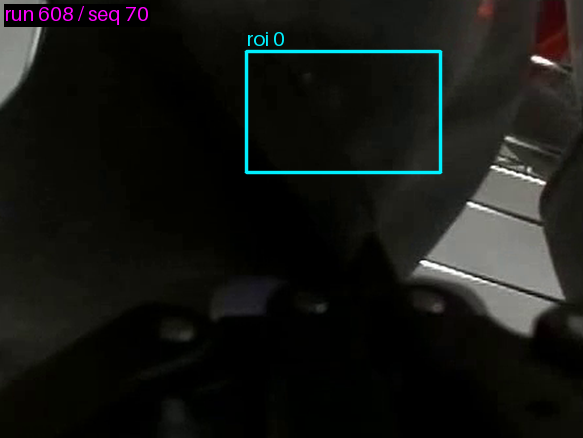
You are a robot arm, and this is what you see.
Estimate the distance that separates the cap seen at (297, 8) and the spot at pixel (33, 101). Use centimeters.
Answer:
4.8 cm
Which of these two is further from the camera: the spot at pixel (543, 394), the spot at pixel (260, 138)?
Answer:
the spot at pixel (260, 138)
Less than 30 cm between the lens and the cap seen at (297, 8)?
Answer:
yep
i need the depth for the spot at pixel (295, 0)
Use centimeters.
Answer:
15.5 cm
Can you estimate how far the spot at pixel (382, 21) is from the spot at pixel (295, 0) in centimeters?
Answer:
1.4 cm
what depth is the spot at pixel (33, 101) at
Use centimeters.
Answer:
16.1 cm
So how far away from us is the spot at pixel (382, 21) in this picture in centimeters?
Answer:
15.6 cm
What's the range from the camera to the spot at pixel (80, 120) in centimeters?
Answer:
15.8 cm
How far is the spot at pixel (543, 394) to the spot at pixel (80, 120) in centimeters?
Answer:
8.8 cm
